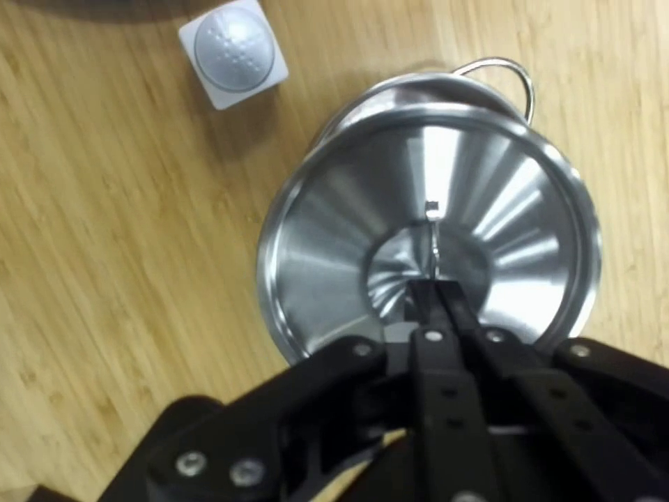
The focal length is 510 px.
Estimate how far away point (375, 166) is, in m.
0.170
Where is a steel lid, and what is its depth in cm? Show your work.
Position in the image: (440, 152)
Edges: (260, 238), (596, 219)
Span in the image = √((596 - 260)² + (238 - 219)²) = 337 px
True span ≈ 11.5 cm
Depth = focal length · true span / span in the image = 510 · 11.5 / 337 = 17.4 cm
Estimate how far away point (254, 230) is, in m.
0.290
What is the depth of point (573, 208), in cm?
17.2
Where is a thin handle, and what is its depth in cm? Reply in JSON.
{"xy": [490, 61], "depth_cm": 27.5}
